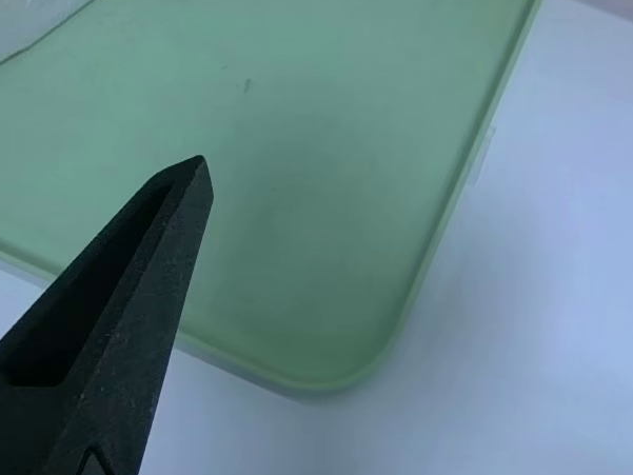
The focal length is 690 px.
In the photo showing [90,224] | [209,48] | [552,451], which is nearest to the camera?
[552,451]

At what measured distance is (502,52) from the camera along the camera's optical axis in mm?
307

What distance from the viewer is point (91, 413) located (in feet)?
0.26

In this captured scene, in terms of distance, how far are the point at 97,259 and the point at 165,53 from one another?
245 mm

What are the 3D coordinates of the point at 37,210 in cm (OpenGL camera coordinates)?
(-11.5, 1.2, -30.2)

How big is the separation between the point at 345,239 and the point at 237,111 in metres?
0.08

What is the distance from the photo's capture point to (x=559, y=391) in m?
0.26

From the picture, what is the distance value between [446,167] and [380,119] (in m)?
0.04

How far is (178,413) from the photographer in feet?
0.89

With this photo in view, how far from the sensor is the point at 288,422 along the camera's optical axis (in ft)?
0.87

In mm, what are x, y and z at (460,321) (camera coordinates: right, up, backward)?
(58, -34, -271)

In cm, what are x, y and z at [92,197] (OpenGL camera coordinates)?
(-9.3, 1.7, -30.2)

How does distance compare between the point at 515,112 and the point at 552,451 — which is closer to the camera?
the point at 552,451

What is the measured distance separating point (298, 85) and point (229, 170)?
0.05 m

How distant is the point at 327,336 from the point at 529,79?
14.9 cm

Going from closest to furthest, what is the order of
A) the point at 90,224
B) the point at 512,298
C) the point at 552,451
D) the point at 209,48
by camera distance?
1. the point at 552,451
2. the point at 512,298
3. the point at 90,224
4. the point at 209,48

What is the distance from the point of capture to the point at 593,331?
0.867 ft

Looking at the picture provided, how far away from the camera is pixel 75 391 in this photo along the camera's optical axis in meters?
0.08

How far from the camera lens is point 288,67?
314 millimetres

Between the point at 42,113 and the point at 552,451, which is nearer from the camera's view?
the point at 552,451

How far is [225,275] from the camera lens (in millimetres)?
285

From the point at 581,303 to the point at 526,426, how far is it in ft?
0.18

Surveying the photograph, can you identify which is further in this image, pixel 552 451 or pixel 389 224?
pixel 389 224
